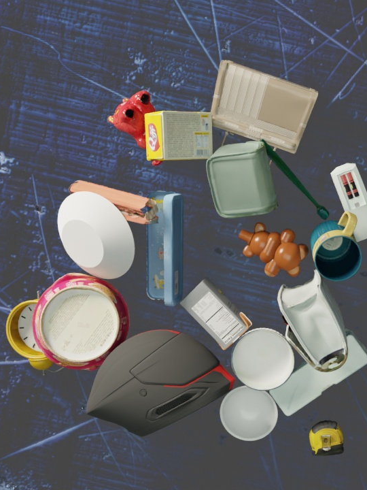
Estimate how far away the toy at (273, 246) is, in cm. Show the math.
Opposite edges: (242, 251), (309, 251)
True span ≈ 12.5 cm
Span in the image = 309 - 242 = 67 px
Focal length ≈ 620 px
Depth = focal length × true span / span in the image = 620 × 12.5 / 67 = 115.7 cm
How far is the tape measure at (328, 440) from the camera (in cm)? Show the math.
Opposite edges: (308, 438), (343, 438)
True span ≈ 6.7 cm
Span in the image = 343 - 308 = 35 px
Depth = focal length × true span / span in the image = 620 × 6.7 / 35 = 118.7 cm
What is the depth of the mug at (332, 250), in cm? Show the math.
Opposite edges: (344, 211), (344, 280)
True span ≈ 12.2 cm
Span in the image = 280 - 211 = 69 px
Depth = focal length × true span / span in the image = 620 × 12.2 / 69 = 109.6 cm
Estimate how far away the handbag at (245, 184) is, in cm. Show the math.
Opposite edges: (233, 143), (247, 216)
True span ≈ 13.2 cm
Span in the image = √((247 - 233)² + (216 - 143)²) = 74 px
Depth = focal length × true span / span in the image = 620 × 13.2 / 74 = 110.6 cm
